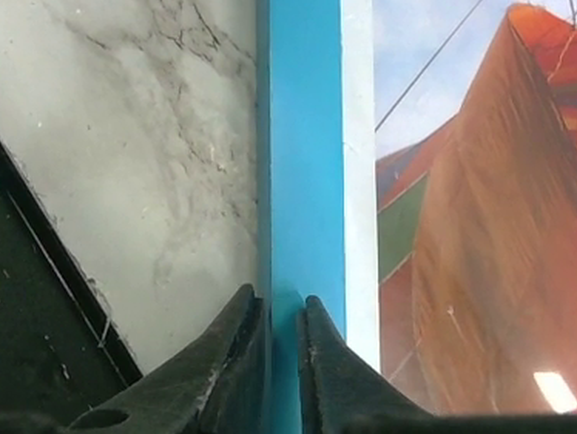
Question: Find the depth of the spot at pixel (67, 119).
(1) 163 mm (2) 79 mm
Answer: 1

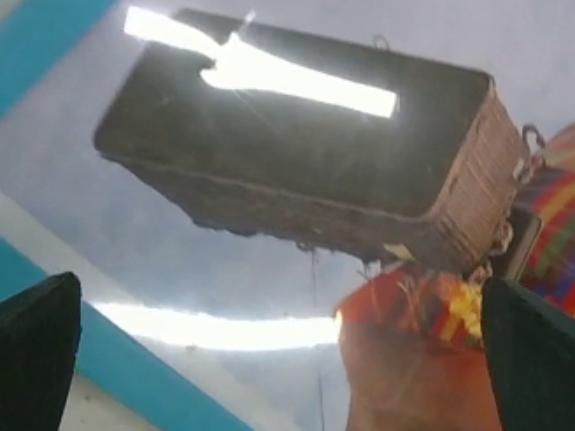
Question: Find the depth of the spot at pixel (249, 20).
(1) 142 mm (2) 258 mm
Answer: 2

